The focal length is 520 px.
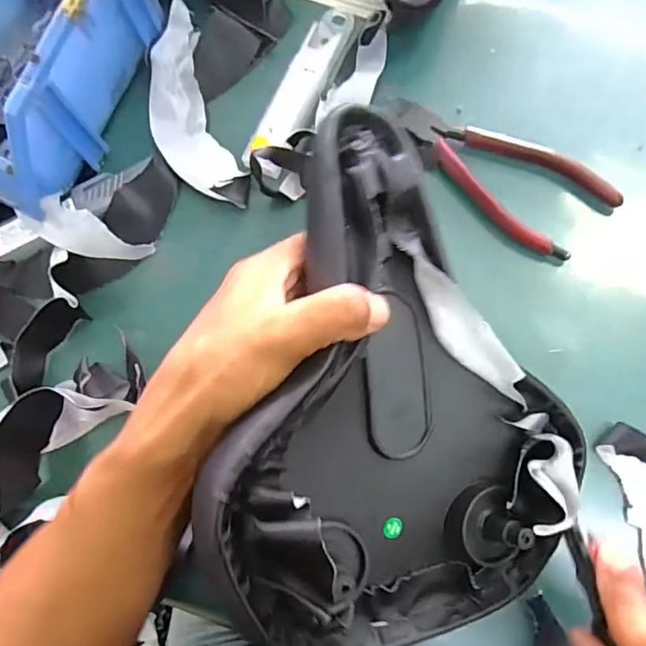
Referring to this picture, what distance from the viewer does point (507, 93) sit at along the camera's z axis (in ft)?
1.200

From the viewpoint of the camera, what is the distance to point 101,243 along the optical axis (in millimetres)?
349

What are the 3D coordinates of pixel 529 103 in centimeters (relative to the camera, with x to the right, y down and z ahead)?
(13.4, -13.8, 36.2)

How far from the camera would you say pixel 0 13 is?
0.404 meters

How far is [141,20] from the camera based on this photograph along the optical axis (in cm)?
36.5

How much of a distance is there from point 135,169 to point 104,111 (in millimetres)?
44

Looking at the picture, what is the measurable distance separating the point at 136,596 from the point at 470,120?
13.50 inches

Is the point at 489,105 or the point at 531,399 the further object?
the point at 489,105

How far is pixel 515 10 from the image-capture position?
381 millimetres

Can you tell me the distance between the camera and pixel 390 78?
37.3 cm

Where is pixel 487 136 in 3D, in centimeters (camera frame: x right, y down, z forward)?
(10.3, -11.2, 34.5)

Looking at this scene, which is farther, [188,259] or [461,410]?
[188,259]

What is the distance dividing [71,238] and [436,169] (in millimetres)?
240

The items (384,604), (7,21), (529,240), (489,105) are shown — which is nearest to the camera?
(384,604)

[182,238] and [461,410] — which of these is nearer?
[461,410]

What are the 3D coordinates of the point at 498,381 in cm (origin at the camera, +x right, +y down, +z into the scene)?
(8.1, 2.9, 24.0)

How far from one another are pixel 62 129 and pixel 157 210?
2.74 inches

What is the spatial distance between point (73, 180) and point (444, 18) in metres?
0.272

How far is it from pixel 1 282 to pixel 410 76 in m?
0.306

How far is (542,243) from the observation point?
0.325 m

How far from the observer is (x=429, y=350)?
24.4 cm

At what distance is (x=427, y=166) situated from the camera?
34.9 cm

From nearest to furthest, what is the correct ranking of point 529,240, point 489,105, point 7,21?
1. point 529,240
2. point 489,105
3. point 7,21
